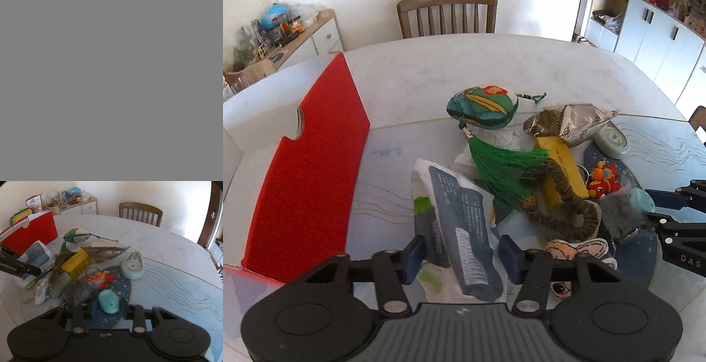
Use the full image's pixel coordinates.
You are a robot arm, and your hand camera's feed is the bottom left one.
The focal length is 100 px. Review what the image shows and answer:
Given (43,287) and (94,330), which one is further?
(43,287)

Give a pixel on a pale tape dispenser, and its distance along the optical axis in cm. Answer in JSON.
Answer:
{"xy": [133, 265], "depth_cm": 21.0}

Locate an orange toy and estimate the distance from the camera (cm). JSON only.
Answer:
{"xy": [103, 278], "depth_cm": 18.4}

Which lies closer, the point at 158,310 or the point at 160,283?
the point at 158,310

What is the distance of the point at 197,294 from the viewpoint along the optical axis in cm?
17.4

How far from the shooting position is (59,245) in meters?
0.299

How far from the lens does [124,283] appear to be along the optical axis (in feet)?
0.656

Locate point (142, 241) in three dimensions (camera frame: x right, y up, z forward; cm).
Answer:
(10.8, 11.2, 31.3)

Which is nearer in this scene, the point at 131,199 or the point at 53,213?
the point at 53,213

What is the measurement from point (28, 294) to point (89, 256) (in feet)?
0.544

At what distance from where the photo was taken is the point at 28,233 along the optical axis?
0.741ft

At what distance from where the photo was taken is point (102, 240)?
0.207 meters

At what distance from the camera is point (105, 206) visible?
3.448 feet

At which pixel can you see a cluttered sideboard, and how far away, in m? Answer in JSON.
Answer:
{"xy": [78, 204], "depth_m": 0.802}

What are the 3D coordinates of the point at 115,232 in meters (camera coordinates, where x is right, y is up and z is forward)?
(0.022, 0.156, 0.352)

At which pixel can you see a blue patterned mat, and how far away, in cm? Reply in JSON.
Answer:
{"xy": [174, 281], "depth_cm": 20.1}

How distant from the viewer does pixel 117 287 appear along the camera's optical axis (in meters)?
0.193

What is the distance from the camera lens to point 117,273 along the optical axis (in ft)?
0.712

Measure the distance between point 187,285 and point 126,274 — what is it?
15.2 centimetres

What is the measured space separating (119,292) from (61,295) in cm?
10.6

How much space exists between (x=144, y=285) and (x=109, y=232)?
24.5cm
